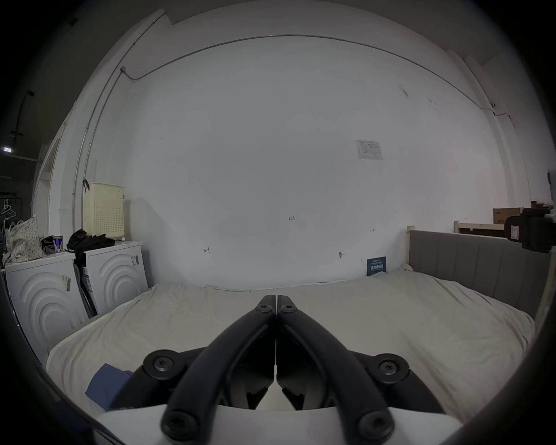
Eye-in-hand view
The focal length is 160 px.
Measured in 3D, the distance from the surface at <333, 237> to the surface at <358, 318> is 63.0 cm.
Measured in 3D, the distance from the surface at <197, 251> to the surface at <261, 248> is 51.1 cm.
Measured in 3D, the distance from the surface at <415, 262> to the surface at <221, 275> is 146.6 cm.
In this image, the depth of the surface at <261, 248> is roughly 114.6 cm.
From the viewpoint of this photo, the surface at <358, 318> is 58.5 cm away.
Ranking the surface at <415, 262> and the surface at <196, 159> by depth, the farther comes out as the surface at <196, 159>.
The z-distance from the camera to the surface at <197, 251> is 116.4 cm.
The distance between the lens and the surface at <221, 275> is 115.7 cm.
